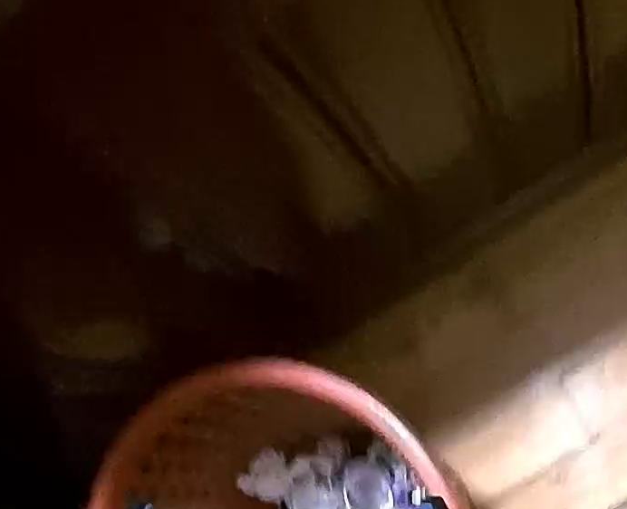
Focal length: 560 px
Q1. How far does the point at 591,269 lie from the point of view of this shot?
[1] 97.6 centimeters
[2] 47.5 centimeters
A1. 2

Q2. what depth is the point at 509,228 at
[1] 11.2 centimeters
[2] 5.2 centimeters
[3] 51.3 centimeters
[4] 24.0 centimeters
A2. 3

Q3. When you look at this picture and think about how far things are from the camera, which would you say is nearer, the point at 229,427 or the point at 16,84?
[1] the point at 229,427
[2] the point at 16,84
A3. 2

